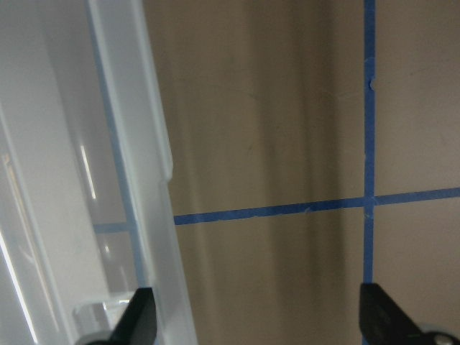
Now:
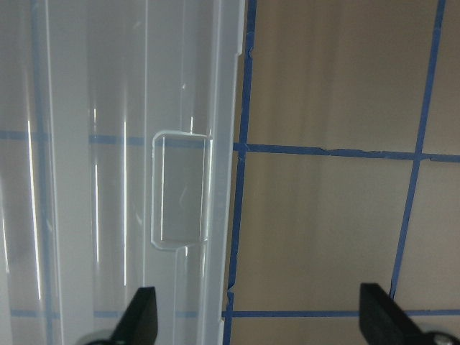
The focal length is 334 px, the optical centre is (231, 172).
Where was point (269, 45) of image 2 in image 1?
[396, 70]
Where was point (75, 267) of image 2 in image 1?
out of view
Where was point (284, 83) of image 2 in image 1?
[419, 114]
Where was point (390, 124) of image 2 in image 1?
out of view
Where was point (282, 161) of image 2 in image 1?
[420, 210]
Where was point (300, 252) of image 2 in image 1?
[448, 312]
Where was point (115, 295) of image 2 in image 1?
out of view
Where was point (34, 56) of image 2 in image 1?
[108, 136]
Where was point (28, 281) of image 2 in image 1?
out of view
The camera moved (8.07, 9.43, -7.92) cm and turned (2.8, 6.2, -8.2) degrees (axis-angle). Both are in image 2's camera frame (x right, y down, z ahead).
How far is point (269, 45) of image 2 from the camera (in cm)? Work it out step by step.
Match in image 1: (396, 70)
Lens distortion: small
Without the rotation = (396, 70) rotated by (-2.8, -6.2, 8.2) degrees = (362, 112)
Parallax in x = 362 - 269 = 93 px
Pixels from centre = 362 - 231 = 131 px
Depth = (focal length * move right - pixels from centre * move ahead) / parallax = (334 * 8.07 - 131 * (-7.92)) / 93 = (2695.38 - (-1037.52)) / 93 = 3732.9 / 93 = 40.1 cm
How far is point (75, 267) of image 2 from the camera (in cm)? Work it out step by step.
Match in image 1: out of view, so can't triangulate
Depth: about 43.8 cm
